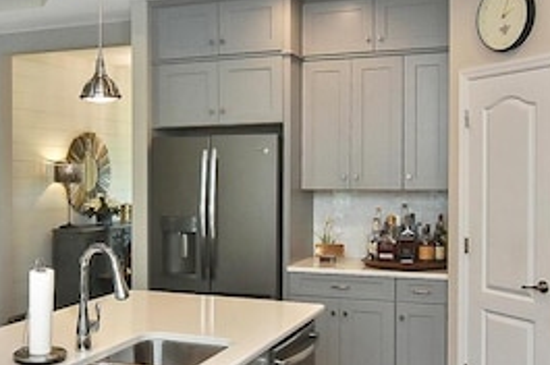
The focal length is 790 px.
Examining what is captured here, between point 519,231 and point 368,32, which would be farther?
point 368,32

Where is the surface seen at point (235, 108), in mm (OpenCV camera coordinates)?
(-274, -482, 5278)

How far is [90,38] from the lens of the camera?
20.6 ft

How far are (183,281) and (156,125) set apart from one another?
111cm

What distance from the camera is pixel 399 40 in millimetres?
5209

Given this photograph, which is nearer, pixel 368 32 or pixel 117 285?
pixel 117 285

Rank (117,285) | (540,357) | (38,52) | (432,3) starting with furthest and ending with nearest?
1. (38,52)
2. (432,3)
3. (540,357)
4. (117,285)

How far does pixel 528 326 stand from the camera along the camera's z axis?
4.17 m

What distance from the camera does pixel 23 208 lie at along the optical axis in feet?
22.3

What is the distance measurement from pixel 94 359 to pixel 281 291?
2827 millimetres

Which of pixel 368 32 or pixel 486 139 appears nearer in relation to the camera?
pixel 486 139

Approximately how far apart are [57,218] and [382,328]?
3.65m

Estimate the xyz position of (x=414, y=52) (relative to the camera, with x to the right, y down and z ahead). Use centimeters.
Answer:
(85, -81, 519)

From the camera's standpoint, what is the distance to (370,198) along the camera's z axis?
18.3 ft

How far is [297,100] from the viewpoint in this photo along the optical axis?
17.5 ft

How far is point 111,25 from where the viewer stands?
613 centimetres

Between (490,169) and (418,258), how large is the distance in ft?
2.95

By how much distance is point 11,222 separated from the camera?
260 inches

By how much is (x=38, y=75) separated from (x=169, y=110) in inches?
87.1

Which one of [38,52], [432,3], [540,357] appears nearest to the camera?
[540,357]

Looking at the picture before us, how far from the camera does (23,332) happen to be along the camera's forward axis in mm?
2823

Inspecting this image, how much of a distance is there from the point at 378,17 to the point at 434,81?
22.0 inches

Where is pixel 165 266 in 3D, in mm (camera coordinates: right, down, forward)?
(-764, 581, 5350)
